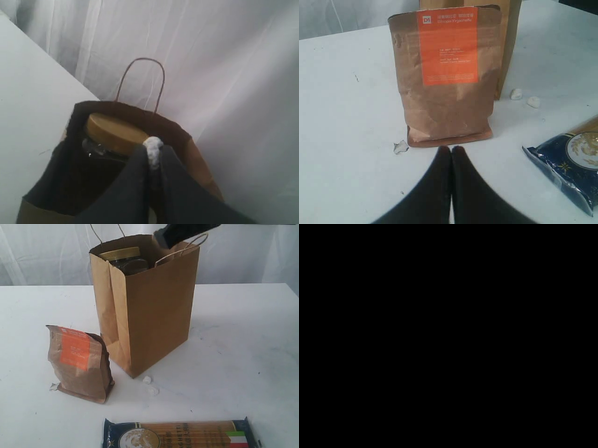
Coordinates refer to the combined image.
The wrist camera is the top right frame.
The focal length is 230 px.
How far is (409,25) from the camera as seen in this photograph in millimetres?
229

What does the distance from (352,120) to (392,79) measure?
11.6 centimetres

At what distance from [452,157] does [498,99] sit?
30.4cm

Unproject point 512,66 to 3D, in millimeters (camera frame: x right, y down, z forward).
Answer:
(132, -72, 473)

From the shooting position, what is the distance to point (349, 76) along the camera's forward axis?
17.71 inches

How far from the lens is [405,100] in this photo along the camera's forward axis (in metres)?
0.274

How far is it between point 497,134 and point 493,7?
17.6 centimetres

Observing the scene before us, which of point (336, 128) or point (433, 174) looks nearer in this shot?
point (433, 174)

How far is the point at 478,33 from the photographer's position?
0.240m

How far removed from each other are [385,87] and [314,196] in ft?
0.691

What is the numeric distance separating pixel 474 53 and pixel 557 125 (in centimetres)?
18.7

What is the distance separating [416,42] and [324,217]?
0.688 ft

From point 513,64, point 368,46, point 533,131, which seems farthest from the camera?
point 368,46

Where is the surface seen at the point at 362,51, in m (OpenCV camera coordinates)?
(-0.193, -0.114, 0.527)

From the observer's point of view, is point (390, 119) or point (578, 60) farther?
point (578, 60)

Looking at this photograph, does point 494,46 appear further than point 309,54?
No

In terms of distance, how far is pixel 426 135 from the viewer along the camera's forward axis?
0.304 m

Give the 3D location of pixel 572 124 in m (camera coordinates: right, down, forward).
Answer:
(0.186, 0.033, 0.347)

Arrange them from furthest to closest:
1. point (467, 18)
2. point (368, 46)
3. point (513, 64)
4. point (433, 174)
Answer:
point (368, 46)
point (513, 64)
point (467, 18)
point (433, 174)

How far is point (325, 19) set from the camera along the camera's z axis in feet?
2.183

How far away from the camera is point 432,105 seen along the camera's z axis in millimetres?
277

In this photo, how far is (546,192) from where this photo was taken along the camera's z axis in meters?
0.266

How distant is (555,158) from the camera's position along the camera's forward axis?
0.268 meters
